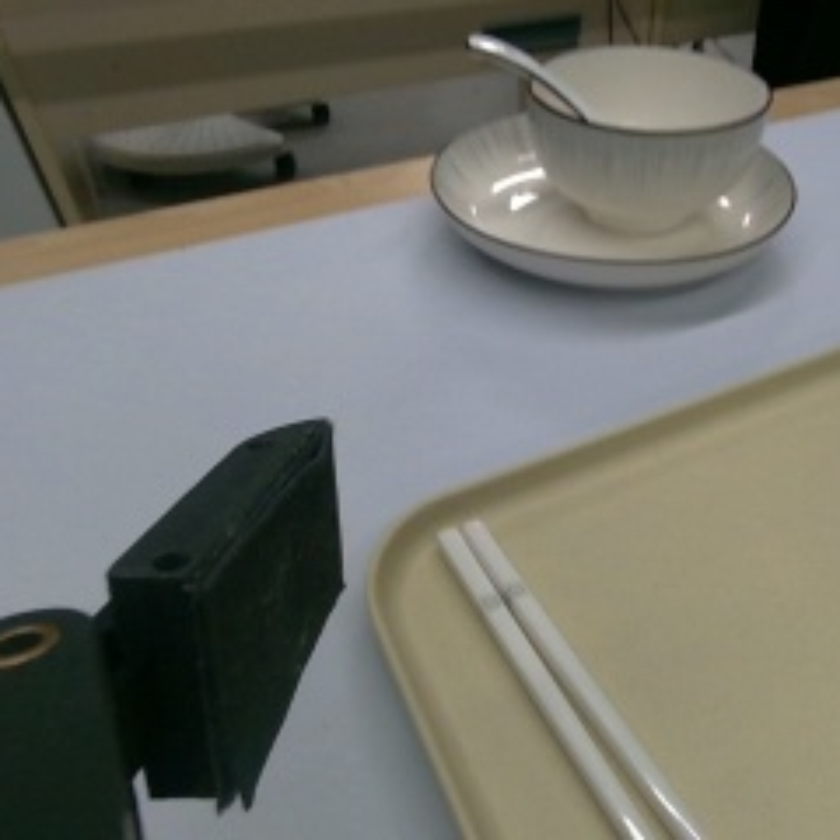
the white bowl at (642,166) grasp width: 97 millimetres.
